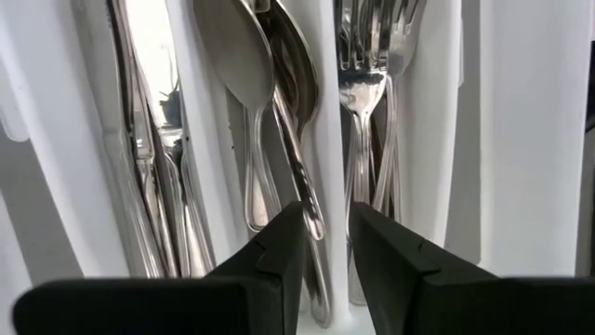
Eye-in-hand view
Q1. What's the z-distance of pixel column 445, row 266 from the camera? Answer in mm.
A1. About 62 millimeters.

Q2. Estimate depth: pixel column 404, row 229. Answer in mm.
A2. About 82 millimeters.

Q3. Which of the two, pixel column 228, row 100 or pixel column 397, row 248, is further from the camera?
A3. Pixel column 228, row 100.

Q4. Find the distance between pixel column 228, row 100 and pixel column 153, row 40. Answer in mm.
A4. About 43 millimeters.

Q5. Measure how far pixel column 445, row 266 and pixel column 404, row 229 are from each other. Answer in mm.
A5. About 20 millimeters.

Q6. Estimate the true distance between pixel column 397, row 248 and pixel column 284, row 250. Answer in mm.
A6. About 26 millimeters.

